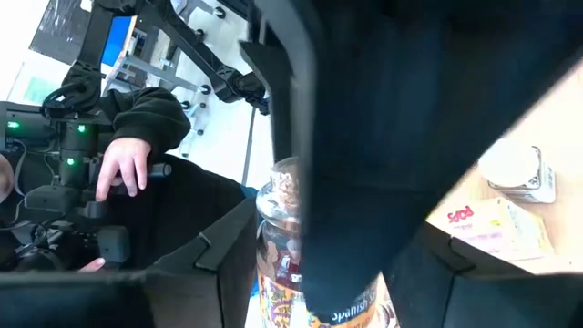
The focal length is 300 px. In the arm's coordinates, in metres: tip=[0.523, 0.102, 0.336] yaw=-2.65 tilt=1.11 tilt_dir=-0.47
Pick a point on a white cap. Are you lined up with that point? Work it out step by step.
White cap: pixel (508, 163)
Spot straight below the gripper: (318, 212)
Offset right in the image ≈ 0.023 m
Offset up in the image ≈ 0.090 m
Image right, in the arm's axes = (cos(yaw), sin(yaw)) = (cos(-2.65), sin(-2.65)) = (-0.882, -0.472)
Image up, in the arm's axes = (-sin(yaw), cos(yaw)) = (0.472, -0.882)
Move = offset right × image right + offset up × image up = 0.023 × (-0.882, -0.472) + 0.090 × (0.472, -0.882) = (0.022, -0.090) m
New position = tip + move = (0.523, 0.102) + (0.022, -0.090) = (0.545, 0.012) m
Length of the move = √(0.022² + (-0.090)²) = 0.093 m
Lined up (within 0.02 m)? 0.093 ≥ 0.02, so no
